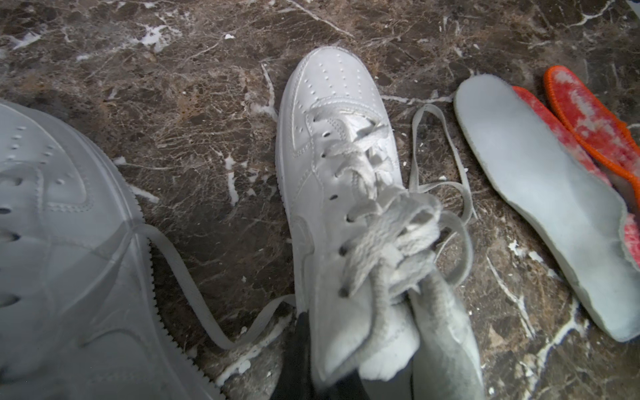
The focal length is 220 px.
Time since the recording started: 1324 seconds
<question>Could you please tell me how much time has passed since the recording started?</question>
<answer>1324 seconds.</answer>
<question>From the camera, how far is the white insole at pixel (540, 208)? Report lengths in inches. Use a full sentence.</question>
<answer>The depth of the white insole at pixel (540, 208) is 8.2 inches.</answer>
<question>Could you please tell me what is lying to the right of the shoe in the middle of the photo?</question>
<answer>A pale insole is lying to the right of the middle shoe, with red and orange pieces beside and partly under it.</answer>
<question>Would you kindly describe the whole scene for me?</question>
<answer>Two white lace-up shoes are on a brown, marble-patterned surface with pale veins, one in the middle and one partly in view at the left. On the right there is a pale insole next to some red pieces with orange edging. The laces of the shoes trail loosely across the surface.</answer>
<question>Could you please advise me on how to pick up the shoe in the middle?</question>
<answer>Please grip the body of the shoe firmly rather than pulling on its laces, and take care not to snag any loose lace.</answer>
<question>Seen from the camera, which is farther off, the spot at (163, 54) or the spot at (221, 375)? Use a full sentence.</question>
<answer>Of the spot at (163, 54) and the spot at (221, 375), the one farther from the camera is the spot at (163, 54).</answer>
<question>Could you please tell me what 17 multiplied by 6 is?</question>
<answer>17 multiplied by 6 is 102.</answer>
